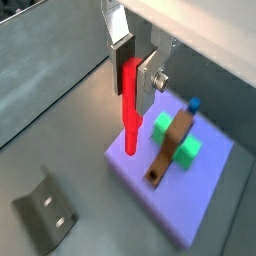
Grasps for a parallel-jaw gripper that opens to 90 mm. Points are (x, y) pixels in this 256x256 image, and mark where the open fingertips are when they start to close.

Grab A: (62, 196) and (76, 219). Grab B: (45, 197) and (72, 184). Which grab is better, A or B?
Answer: B

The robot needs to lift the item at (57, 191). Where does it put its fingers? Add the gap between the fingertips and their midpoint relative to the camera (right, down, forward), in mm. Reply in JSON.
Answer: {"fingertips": [[55, 200], [66, 187]], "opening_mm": 31, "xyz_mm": [-151, 117, 365]}

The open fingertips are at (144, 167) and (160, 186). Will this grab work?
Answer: No

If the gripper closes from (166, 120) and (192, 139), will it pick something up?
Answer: Yes

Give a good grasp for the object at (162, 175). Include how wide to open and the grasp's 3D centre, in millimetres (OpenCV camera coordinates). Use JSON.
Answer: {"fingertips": [[158, 135], [179, 155]], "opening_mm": 54, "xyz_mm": [92, 28, 328]}

